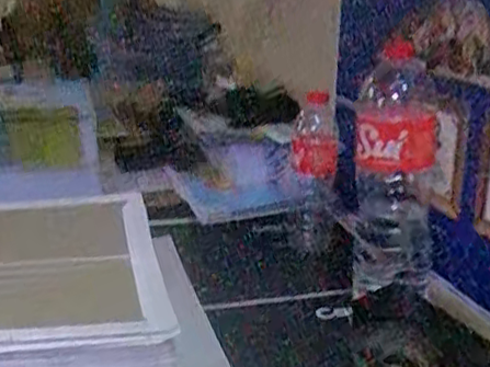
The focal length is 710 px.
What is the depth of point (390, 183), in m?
0.762
